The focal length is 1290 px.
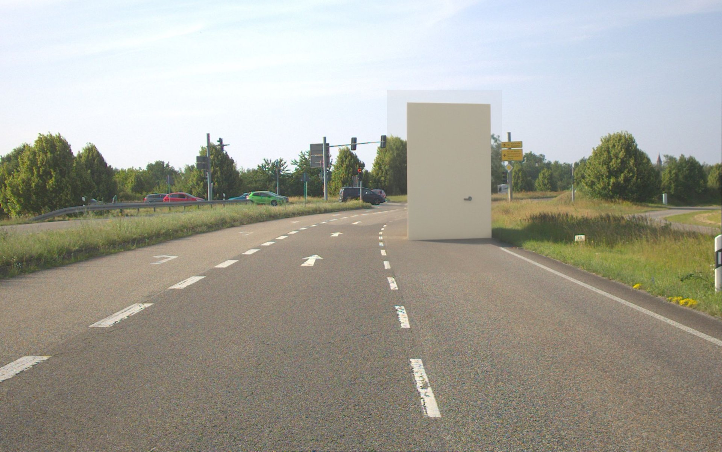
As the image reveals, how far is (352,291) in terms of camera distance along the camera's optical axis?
19.8m

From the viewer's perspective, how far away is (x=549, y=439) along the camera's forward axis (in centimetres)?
807

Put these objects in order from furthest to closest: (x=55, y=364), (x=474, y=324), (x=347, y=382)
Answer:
1. (x=474, y=324)
2. (x=55, y=364)
3. (x=347, y=382)

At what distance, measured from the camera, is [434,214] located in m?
44.8

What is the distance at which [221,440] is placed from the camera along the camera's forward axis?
782 centimetres

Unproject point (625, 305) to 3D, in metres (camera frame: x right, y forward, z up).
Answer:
(3.94, 19.07, -1.24)

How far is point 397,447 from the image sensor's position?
764 centimetres

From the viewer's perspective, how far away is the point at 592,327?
1495 cm

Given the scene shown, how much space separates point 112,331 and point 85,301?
3.86 m

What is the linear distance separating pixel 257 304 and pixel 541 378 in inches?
290

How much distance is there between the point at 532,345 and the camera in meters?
13.1

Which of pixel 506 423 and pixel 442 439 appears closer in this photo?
pixel 442 439

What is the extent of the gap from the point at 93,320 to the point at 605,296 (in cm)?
805

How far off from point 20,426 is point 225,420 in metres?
1.32

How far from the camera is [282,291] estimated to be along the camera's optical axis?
19.7 meters

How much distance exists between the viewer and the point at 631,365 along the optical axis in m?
11.6

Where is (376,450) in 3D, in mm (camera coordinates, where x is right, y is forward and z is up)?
(105, 7632, -1345)

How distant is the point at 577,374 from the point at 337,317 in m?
5.24

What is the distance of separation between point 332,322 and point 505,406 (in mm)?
6075

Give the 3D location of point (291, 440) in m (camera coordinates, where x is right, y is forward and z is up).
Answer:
(-0.41, 7.91, -1.34)

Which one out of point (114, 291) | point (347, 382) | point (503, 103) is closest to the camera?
point (347, 382)

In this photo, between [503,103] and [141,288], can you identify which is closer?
[141,288]

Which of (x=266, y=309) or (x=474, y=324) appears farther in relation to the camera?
(x=266, y=309)
